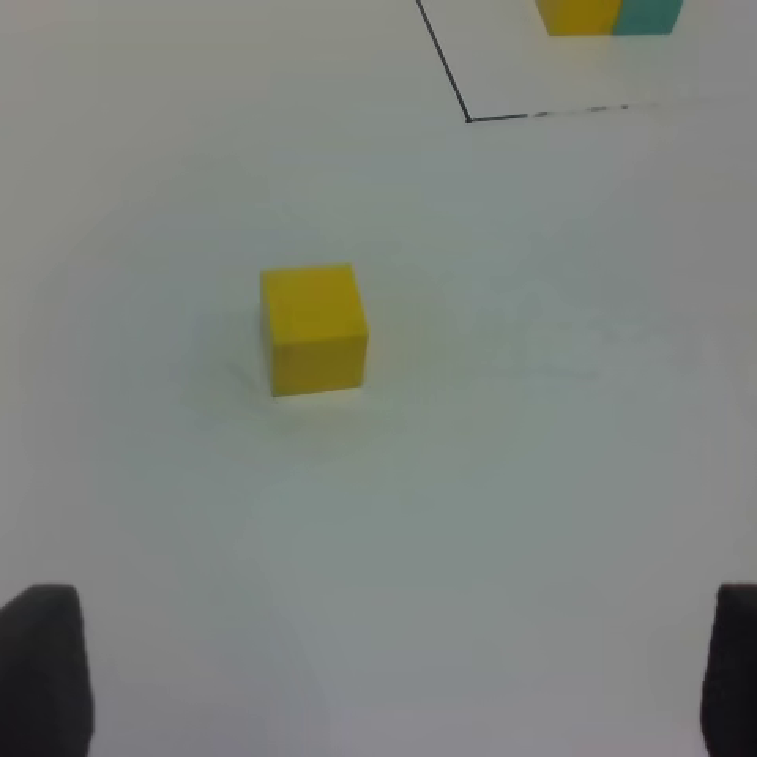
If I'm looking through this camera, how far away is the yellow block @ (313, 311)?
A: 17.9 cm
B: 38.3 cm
B: 38.3 cm
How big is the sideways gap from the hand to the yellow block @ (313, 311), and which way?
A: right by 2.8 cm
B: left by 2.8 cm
B: left by 2.8 cm
